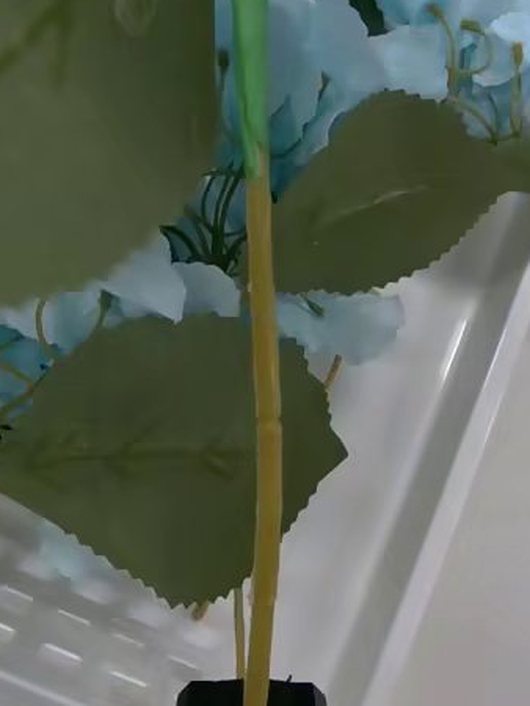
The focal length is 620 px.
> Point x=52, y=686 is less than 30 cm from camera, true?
Yes
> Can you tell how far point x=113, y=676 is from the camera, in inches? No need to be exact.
10 in
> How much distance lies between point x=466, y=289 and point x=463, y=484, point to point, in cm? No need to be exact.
11 cm
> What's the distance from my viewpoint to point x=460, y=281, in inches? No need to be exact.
13 in
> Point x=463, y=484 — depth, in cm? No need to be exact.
28 cm
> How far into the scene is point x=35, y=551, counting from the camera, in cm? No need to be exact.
25 cm
